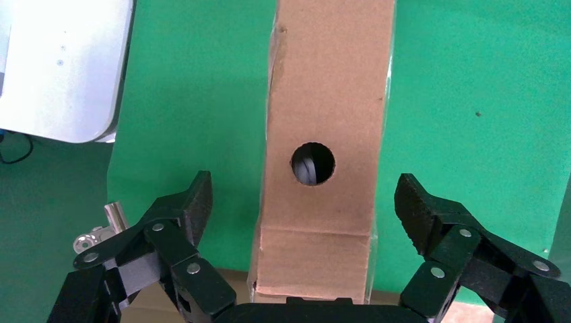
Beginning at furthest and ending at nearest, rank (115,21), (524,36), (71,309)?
(115,21) > (524,36) > (71,309)

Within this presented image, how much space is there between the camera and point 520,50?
377mm

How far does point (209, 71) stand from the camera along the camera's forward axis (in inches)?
15.20

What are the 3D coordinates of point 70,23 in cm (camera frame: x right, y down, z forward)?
(-41.2, -26.9, 55.2)

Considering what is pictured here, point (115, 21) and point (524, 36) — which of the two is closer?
point (524, 36)

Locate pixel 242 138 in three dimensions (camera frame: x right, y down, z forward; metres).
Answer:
(-0.060, -0.034, 0.392)

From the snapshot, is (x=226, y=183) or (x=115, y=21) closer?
(x=226, y=183)

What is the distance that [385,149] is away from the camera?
389 millimetres

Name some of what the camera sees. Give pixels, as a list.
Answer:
- box (324, 101)

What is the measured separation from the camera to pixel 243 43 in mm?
381

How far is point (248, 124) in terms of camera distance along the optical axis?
0.39 meters

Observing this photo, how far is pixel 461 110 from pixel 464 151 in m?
0.05

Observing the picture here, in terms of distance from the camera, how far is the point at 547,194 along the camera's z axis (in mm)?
390

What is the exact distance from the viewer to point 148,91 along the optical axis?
0.39 meters

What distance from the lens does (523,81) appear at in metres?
0.38

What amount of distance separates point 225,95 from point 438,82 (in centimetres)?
28.0

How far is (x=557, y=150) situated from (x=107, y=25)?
0.76 metres

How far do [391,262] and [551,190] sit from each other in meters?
0.23
